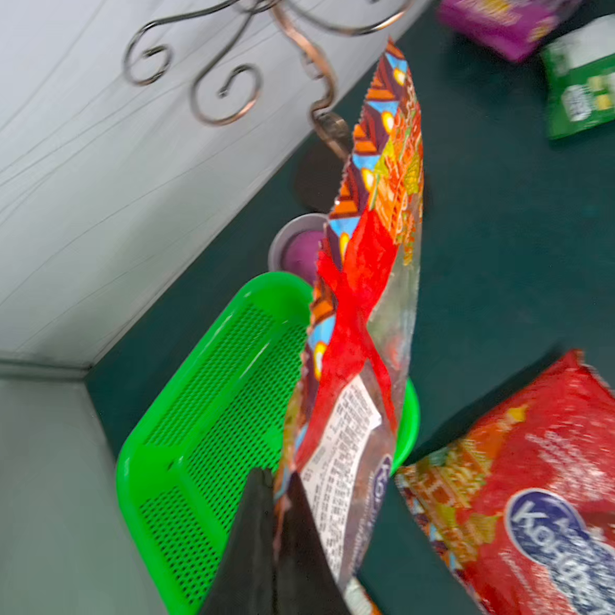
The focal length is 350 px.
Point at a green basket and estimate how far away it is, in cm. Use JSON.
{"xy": [209, 430], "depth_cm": 54.3}
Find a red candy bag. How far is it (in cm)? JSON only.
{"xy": [568, 513], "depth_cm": 32.8}
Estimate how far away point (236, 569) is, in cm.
6.4
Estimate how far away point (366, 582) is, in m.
0.422
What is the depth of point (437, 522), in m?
0.389
